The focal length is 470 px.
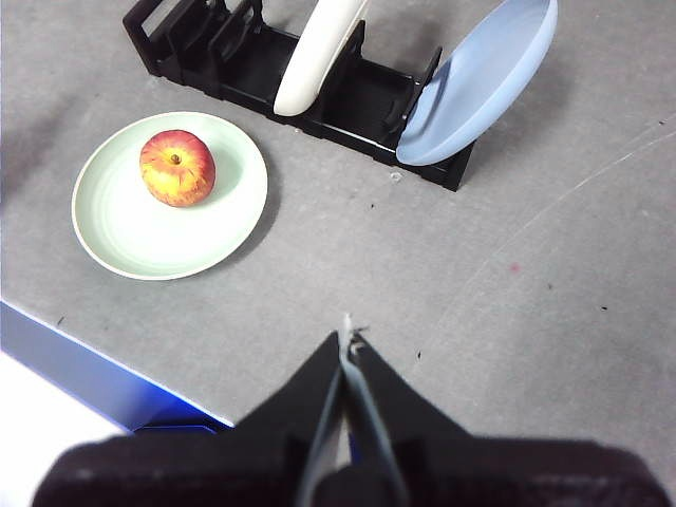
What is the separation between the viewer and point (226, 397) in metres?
0.435

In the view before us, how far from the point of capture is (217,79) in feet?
1.772

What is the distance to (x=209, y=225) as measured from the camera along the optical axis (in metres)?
0.494

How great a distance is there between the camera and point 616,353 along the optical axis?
445mm

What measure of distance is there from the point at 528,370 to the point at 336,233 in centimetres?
22.7

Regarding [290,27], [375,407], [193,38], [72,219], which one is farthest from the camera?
[290,27]

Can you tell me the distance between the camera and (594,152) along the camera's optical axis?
1.742ft

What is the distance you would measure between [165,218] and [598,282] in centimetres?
44.3

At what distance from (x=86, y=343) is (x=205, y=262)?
5.26 inches

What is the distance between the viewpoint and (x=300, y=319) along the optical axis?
1.517 feet

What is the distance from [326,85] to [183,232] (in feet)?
0.694

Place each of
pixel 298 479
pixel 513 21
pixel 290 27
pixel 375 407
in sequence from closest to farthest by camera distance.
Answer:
pixel 298 479, pixel 375 407, pixel 513 21, pixel 290 27

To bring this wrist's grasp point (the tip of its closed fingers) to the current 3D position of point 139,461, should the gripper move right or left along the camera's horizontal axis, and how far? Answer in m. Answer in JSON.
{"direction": "left", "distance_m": 0.023}

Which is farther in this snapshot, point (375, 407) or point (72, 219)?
point (72, 219)

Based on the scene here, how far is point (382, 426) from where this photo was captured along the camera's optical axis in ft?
0.270

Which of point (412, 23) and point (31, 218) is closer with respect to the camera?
point (31, 218)

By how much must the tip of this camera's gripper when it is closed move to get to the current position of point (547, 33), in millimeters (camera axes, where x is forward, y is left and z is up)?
(232, -154, 193)

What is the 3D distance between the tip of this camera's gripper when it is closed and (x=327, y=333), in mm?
328

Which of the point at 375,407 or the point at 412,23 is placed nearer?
the point at 375,407

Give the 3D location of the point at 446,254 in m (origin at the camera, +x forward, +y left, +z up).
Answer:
(0.487, -0.102, -0.002)

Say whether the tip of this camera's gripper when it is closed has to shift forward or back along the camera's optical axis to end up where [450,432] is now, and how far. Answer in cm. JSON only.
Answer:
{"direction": "back", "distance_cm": 5.4}

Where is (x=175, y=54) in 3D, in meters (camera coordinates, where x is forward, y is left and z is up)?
(0.536, 0.191, 0.221)

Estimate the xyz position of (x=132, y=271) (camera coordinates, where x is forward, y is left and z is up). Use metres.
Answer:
(0.461, 0.206, -0.019)

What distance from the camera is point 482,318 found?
0.460 meters

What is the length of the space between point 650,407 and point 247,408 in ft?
1.183

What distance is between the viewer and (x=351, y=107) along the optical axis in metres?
0.553

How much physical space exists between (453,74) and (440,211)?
0.156 m
